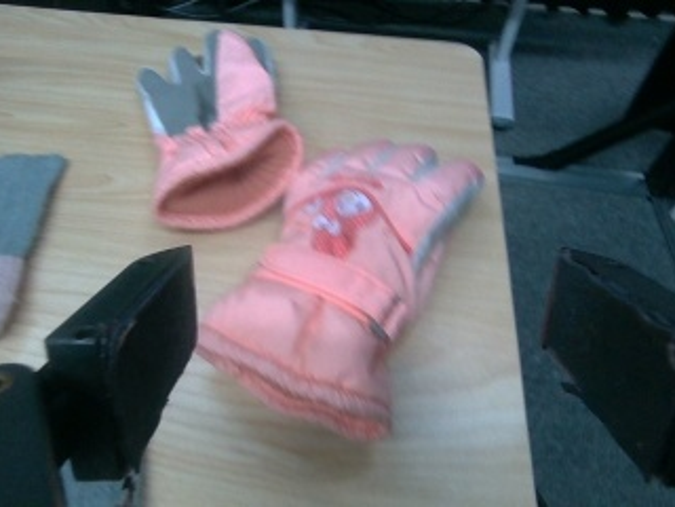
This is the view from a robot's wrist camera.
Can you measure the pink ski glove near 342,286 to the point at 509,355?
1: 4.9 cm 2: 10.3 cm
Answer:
2
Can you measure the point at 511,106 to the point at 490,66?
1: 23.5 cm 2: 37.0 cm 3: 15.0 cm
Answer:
1
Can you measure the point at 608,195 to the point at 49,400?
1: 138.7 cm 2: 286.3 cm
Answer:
1
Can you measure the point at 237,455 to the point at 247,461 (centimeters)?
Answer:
0.6 cm
